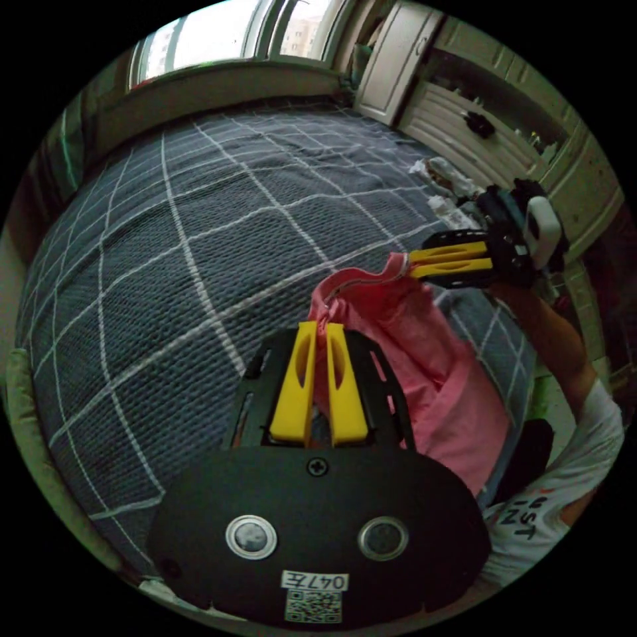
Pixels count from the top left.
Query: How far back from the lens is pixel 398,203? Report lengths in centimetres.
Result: Looks like 42.0 cm.
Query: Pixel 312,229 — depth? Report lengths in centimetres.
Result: 29.6 cm or so.
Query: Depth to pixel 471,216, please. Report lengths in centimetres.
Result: About 43.8 cm from the camera.
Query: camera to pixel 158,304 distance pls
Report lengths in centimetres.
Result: Pixel 158,304 sits about 18.5 cm away.
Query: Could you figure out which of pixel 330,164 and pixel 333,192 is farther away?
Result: Pixel 330,164 is deeper.
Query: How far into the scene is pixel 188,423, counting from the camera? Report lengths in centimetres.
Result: The depth is 15.4 cm.
